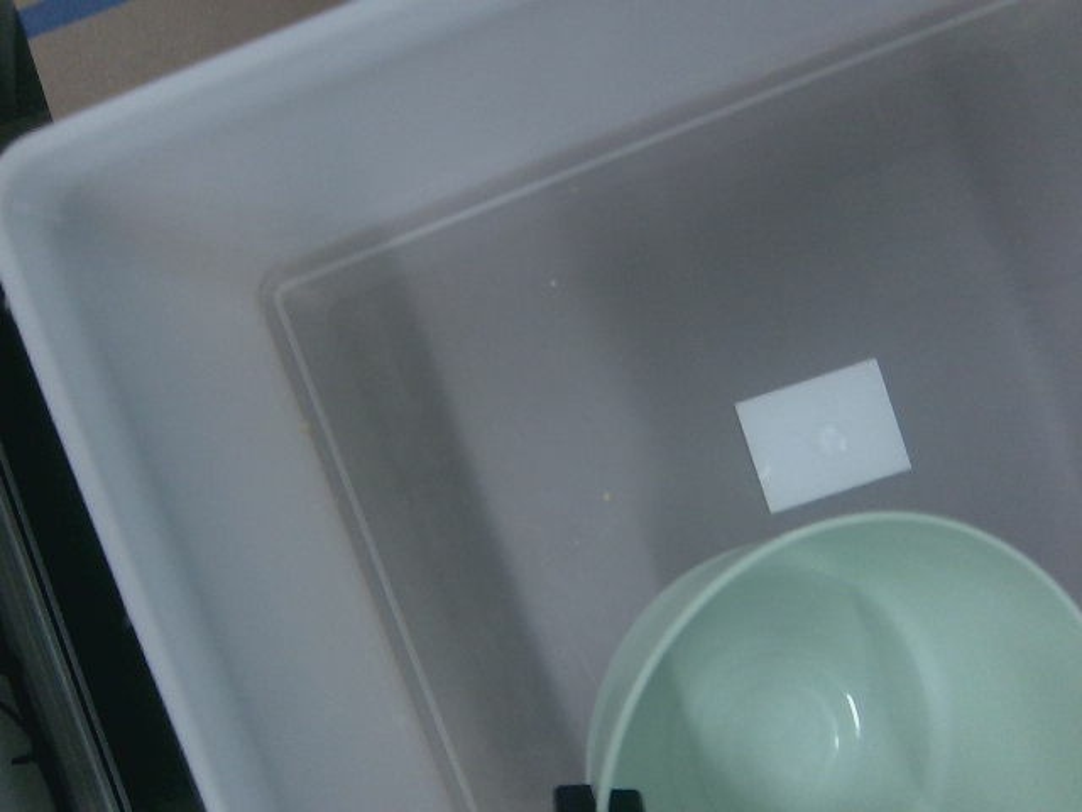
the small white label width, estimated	4.5 centimetres
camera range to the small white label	24.0 centimetres
